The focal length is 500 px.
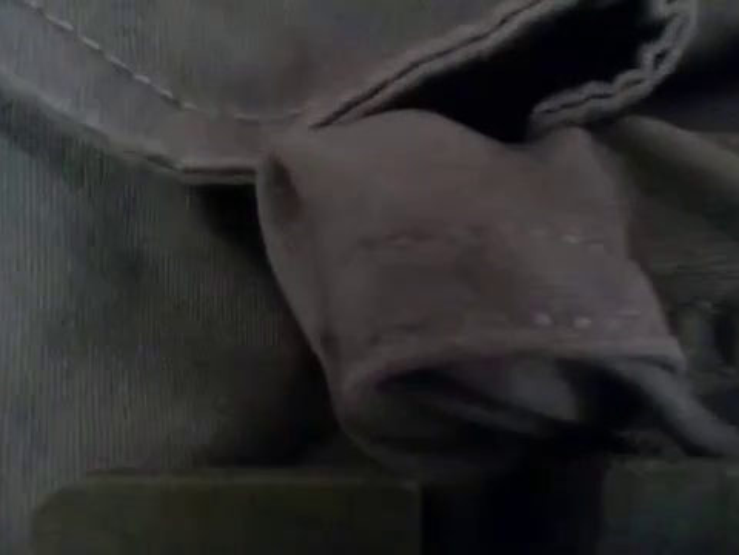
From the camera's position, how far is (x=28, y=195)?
0.11 metres

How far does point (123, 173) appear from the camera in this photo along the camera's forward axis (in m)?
0.10

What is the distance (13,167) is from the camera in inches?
4.19

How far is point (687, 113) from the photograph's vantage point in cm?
9.6

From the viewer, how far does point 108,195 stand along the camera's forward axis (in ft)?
0.35

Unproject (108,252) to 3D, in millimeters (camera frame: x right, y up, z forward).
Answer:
(-54, 5, 105)

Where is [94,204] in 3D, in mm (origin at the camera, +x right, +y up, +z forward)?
(-57, 15, 105)

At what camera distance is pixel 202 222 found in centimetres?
10.5

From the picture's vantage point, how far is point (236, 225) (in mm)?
105

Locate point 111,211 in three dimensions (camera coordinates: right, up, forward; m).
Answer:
(-0.054, 0.014, 0.105)

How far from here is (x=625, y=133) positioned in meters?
0.09

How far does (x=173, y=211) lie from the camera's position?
4.13 inches
